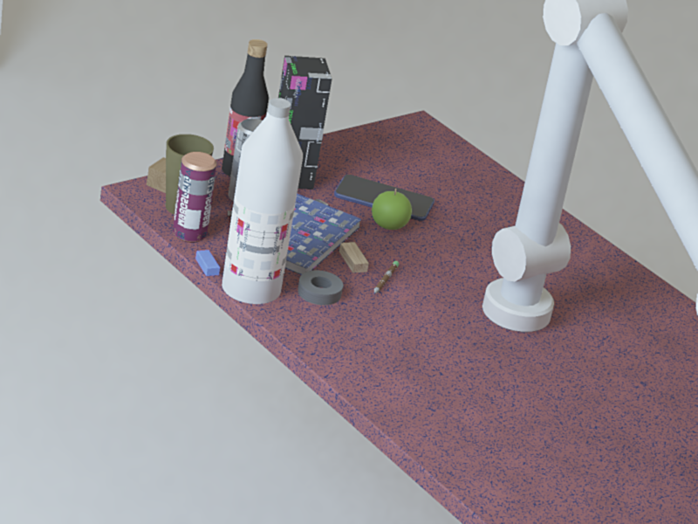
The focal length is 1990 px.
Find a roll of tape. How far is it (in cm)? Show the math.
Pixel: (318, 293)
Endpoints: (298, 283), (341, 291)
Span in the image = √((341 − 298)² + (291 − 283)²) = 44 px
Physical span ≈ 6.5 cm
Distance from the camera = focal length × physical span ÷ span in the image = 1990 × 6.5 ÷ 44 = 294.0 cm
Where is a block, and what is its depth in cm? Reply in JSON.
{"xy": [208, 263], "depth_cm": 296.6}
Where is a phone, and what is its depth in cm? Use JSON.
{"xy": [372, 191], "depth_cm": 324.2}
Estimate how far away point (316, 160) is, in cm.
320.4
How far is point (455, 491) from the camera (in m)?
2.62
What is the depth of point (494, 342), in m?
2.93
